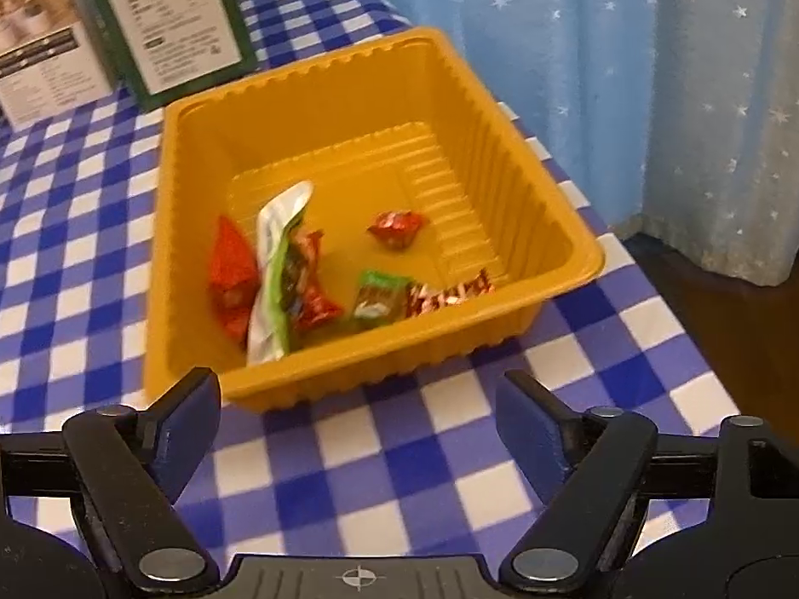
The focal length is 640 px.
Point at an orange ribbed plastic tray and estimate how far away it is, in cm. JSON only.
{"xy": [390, 121], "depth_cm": 47.8}
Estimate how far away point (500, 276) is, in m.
0.354
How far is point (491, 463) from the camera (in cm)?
27.5
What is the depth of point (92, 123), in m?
0.604
